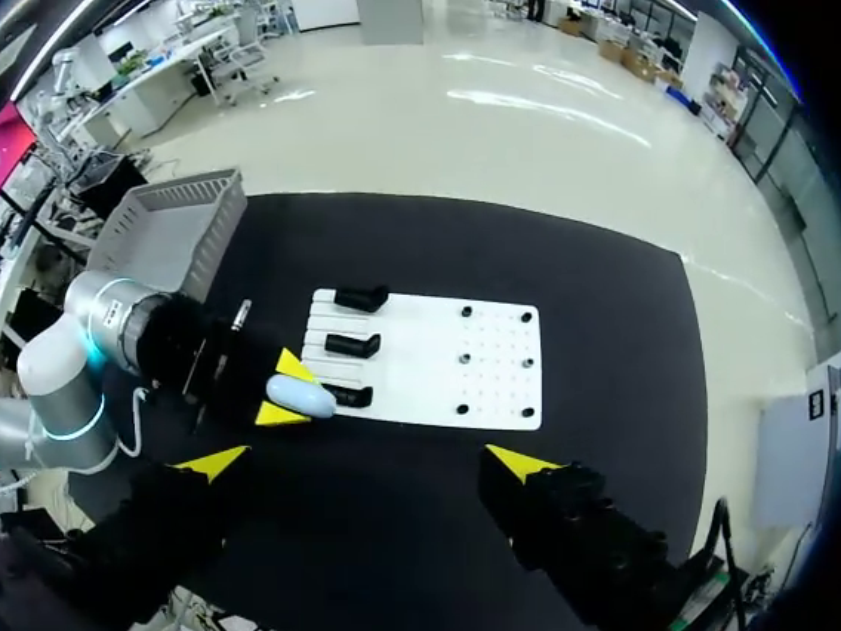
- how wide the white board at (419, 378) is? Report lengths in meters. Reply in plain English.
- The true width of the white board at (419, 378) is 0.155 metres.
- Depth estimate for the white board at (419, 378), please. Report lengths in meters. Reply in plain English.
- The estimated depth of the white board at (419, 378) from the camera is 0.359 metres.
